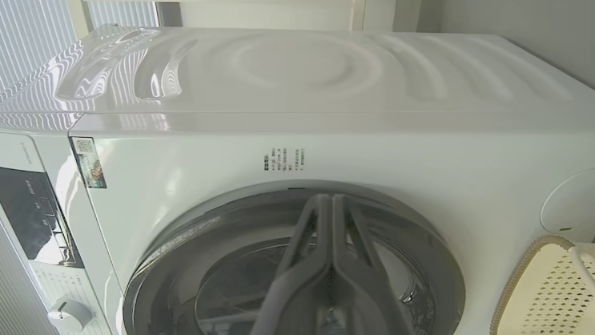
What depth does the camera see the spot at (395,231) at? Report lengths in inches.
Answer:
18.6 in.
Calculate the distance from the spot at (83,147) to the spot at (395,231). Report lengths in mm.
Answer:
They're about 365 mm apart.
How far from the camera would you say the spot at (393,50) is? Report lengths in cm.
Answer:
Close to 72.5 cm.
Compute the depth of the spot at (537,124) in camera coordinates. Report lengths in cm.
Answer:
I'd say 46.3 cm.
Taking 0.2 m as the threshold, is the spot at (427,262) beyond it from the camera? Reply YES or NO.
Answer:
YES
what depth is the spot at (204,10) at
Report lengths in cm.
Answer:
Roughly 137.5 cm.
